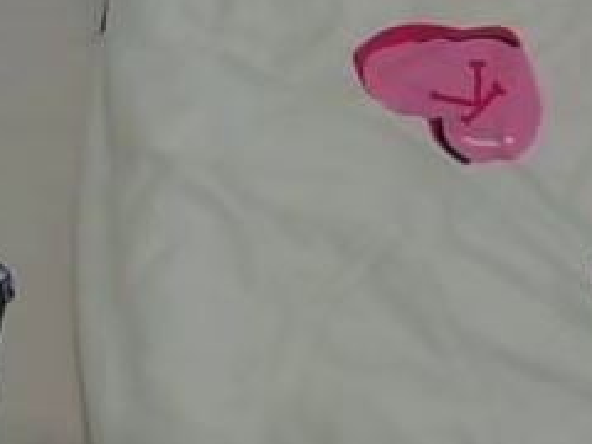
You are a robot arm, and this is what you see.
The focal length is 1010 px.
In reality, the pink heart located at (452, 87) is 2.5 inches wide.
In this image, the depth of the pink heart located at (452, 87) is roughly 14.6 inches.
